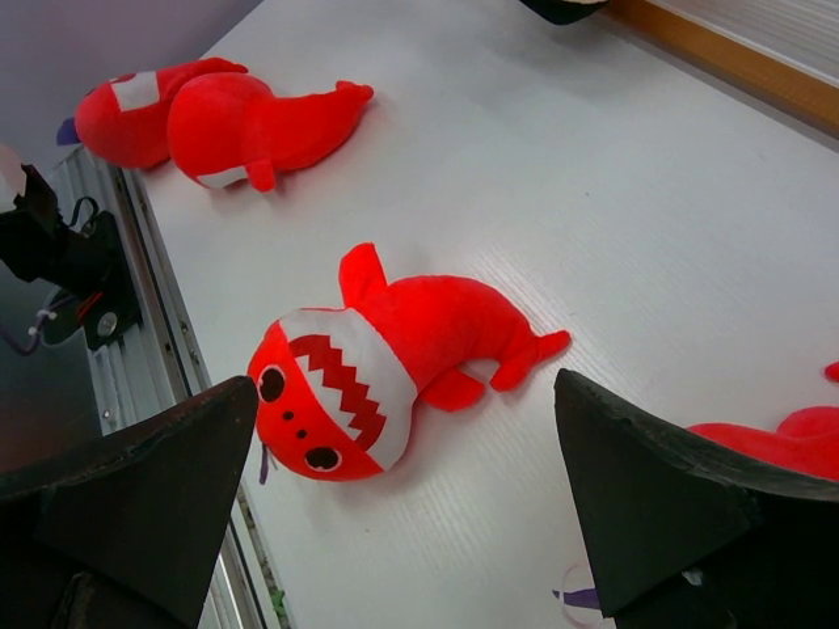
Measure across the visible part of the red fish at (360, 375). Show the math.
Real size ≈ 17.0 cm
Edge pixels: (270, 448), (479, 282)
Size in the image = sqrt((479 - 270)^2 + (448 - 282)^2) = 267 px
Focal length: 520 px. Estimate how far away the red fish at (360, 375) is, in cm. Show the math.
Distance = focal length * real size / size in the image = 520 * 17.0 / 267 = 33.1 cm
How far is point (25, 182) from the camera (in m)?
0.489
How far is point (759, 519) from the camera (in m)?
0.058
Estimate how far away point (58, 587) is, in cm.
6.9
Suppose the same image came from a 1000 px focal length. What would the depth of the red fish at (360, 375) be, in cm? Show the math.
Distance = focal length * real size / size in the image = 1000 * 17.0 / 267 = 63.7 cm
